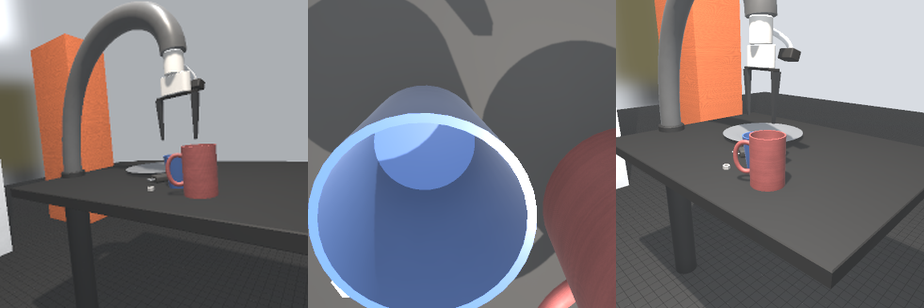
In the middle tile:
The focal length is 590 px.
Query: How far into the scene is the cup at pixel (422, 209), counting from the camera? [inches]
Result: Depth: 9.8 inches.
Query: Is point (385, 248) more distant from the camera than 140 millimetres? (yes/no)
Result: Yes.
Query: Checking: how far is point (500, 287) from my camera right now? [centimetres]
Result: Looks like 19.3 centimetres.
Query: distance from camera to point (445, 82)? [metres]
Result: Roughly 0.252 metres from the viewpoint.
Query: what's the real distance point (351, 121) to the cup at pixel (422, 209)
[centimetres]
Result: roughly 5.0 centimetres
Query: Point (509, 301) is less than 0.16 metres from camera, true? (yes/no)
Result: No.
